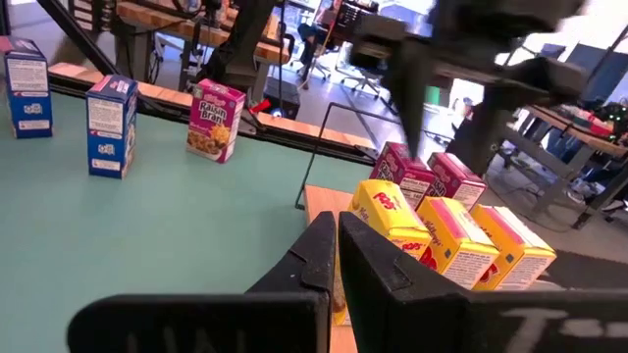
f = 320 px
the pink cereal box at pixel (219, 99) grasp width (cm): 7.8
